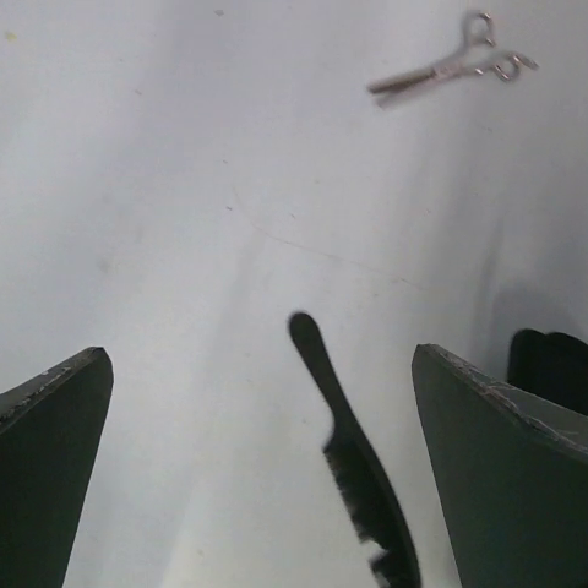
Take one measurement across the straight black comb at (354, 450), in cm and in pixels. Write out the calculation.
Actual size ≈ 3.2 cm
Opposite edges: (328, 462), (370, 444)
Apparent size = √((370 − 328)² + (462 − 444)²) = 46 px
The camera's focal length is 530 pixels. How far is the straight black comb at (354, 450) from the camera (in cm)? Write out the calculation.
Distance = focal length × actual size / apparent size = 530 × 3.2 / 46 = 36.9 cm
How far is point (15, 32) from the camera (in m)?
0.360
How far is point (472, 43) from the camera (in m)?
0.449
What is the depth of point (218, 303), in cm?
35.7
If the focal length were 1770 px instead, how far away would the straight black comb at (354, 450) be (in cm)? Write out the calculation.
Distance = focal length × actual size / apparent size = 1770 × 3.2 / 46 = 123.1 cm
